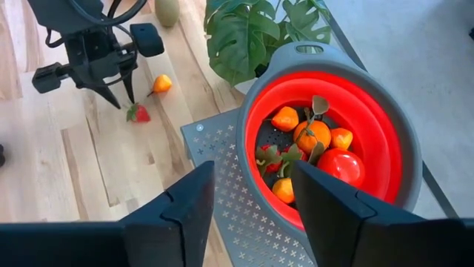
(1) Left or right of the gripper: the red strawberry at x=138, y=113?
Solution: left
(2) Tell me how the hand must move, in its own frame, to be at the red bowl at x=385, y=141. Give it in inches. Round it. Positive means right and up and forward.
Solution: [7, -2, 7]
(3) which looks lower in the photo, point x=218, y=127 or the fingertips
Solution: The fingertips
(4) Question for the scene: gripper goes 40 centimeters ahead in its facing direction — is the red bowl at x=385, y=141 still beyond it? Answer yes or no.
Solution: No
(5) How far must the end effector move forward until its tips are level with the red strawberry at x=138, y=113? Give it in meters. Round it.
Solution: 0.32
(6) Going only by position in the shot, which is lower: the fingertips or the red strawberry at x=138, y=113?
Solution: The fingertips
